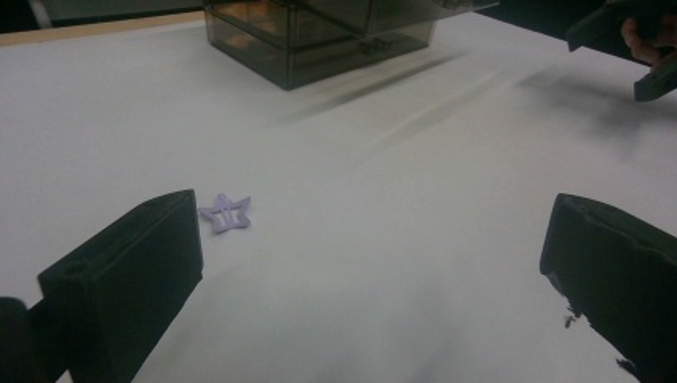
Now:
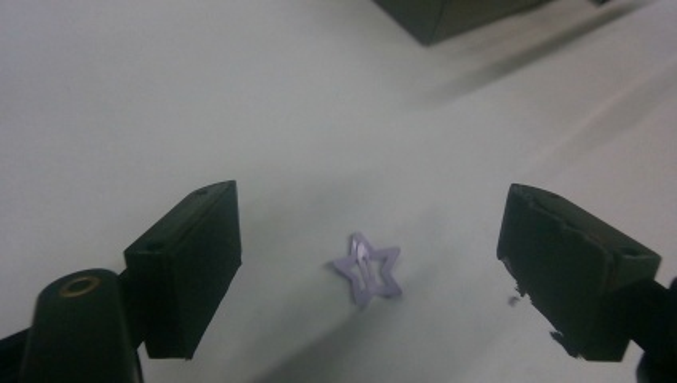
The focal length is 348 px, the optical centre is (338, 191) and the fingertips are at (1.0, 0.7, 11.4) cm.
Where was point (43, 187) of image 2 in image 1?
out of view
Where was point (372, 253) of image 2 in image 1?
[231, 204]
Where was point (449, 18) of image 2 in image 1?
[298, 69]
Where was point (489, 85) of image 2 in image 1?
[331, 109]
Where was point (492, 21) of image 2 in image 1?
[339, 73]
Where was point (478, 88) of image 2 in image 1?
[324, 111]
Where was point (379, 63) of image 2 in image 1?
[249, 102]
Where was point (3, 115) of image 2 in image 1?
out of view
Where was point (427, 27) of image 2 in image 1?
[284, 78]
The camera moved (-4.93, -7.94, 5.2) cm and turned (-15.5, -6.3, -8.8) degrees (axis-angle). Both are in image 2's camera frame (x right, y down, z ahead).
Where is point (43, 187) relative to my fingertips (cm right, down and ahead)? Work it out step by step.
In image 1: out of view, so can't triangulate
Depth by eye ≈ 14.2 cm
Right of the camera ≈ -12.2 cm
Down from the camera ≈ -0.2 cm
From the fingertips = (right, down, depth) - fingertips = (-12.2, -0.2, 14.2) - (1.0, 0.7, 11.4) = (-13.2, -0.9, 2.8) cm
Between the fingers? no
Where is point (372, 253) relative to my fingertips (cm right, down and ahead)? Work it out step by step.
In image 1: (231, 204)
Lens distortion: small
With the camera's turn undone = (231, 204) rotated by (15.5, 6.3, 8.8) degrees = (276, 96)
Shift in y = 96 - 253 = -157 px
Pixels from centre = 96 - 191 = -95 px
Depth = (focal length · move down - pixels from centre · move ahead) / shift = (348 · (-7.94) - (-95) · 5.2) / (-157) = (-2763.12 - (-494)) / (-157) = -2269.12 / (-157) = 14.5 cm
Right of the camera = (x - centre x) · depth / focal length = (372 - 338) · 14.5 / 348 = 1.4 cm
Down from the camera = (y - centre y) · depth / focal length = (253 - 191) · 14.5 / 348 = 2.6 cm
From the fingertips = (right, down, depth) - fingertips = (1.4, 2.6, 14.5) - (1.0, 0.7, 11.4) = (0.4, 1.9, 3.1) cm
Between the fingers? no
